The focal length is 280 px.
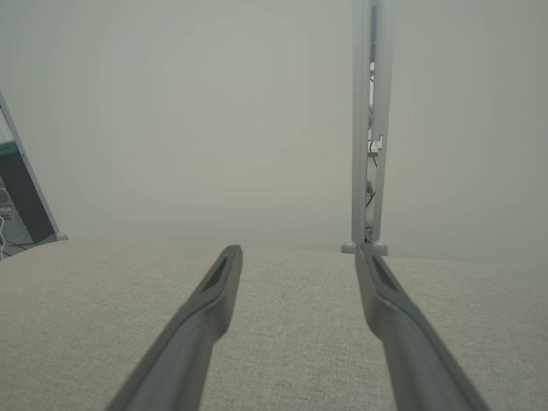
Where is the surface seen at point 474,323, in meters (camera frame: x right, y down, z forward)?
(0.195, 0.115, 0.256)

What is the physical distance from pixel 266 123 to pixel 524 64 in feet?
1.640

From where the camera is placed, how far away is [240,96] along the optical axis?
0.628 m

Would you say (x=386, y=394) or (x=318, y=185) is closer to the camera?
(x=386, y=394)

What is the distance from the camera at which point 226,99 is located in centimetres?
63.9

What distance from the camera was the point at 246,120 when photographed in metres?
0.643

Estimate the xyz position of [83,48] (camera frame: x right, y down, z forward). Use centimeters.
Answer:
(-45.0, -37.2, 67.4)

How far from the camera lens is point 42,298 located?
1.351ft

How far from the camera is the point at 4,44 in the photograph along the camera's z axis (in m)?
0.719

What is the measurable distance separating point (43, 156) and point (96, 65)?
0.331 metres

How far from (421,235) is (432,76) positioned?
13.33 inches

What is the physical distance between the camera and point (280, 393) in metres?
0.219

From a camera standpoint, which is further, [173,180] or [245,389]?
[173,180]

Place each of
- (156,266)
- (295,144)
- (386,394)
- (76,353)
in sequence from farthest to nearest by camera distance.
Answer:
(295,144) → (156,266) → (76,353) → (386,394)

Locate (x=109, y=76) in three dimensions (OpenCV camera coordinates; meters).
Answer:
(-0.392, -0.308, 0.686)

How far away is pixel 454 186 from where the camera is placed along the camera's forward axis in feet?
1.855

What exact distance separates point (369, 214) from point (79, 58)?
0.790m

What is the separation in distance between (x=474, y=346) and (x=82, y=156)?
3.048 feet

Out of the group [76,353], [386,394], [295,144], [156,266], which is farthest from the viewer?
[295,144]

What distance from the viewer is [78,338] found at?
0.317 m

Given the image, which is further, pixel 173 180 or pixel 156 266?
pixel 173 180

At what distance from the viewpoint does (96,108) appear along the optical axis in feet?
2.377

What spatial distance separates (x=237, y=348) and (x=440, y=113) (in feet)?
1.803
